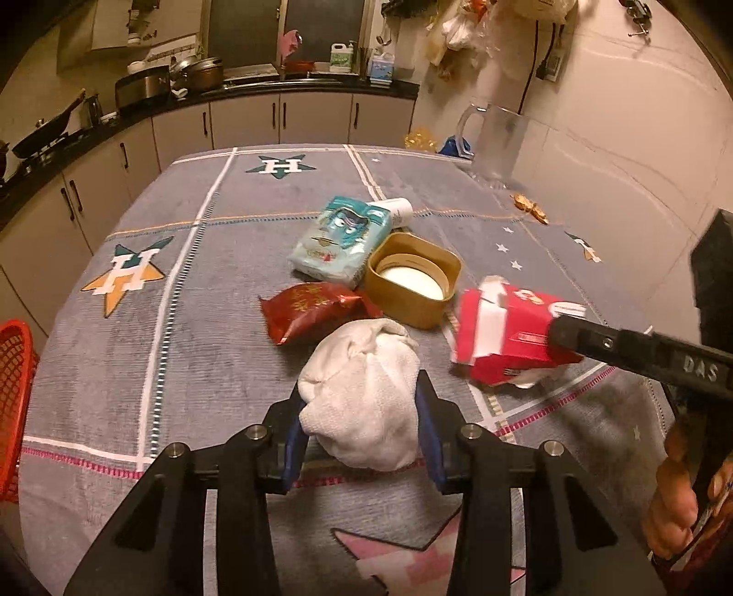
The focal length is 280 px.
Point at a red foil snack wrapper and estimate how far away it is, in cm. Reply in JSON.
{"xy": [312, 307], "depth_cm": 15.3}
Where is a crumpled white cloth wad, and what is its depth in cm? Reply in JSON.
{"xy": [362, 390], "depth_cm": 9.1}
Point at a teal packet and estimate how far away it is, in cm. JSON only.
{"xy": [344, 239], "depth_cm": 20.6}
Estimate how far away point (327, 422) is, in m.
0.084
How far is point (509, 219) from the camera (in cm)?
35.2
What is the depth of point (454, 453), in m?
0.071
